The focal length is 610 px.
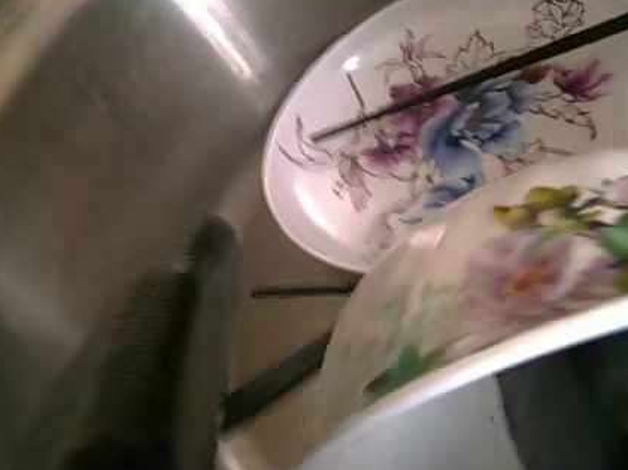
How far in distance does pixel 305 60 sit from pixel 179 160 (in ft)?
0.308

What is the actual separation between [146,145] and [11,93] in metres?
0.071

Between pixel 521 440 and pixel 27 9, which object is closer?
pixel 521 440

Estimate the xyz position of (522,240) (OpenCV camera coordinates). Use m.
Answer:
(0.027, 0.001, 0.079)

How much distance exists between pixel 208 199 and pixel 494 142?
0.162 metres

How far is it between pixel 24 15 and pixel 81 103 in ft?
0.199

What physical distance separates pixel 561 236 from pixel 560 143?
195 mm

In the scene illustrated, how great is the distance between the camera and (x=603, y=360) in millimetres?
67

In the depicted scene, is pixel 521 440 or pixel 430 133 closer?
pixel 521 440

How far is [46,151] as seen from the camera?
0.292 metres

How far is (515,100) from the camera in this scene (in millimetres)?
273

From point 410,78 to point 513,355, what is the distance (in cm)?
26.1

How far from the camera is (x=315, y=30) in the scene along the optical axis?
34.3 cm

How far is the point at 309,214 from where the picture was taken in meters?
0.288

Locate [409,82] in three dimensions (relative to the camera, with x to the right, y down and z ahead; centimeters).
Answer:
(4.9, -7.8, 30.6)

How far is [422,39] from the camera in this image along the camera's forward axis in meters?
0.310

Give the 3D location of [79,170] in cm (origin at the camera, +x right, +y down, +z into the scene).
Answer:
(-11.8, -3.2, 30.0)

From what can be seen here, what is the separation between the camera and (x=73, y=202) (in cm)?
29.5

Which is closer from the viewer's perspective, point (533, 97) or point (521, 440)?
point (521, 440)

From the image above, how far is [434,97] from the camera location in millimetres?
293

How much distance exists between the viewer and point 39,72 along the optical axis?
0.971 ft
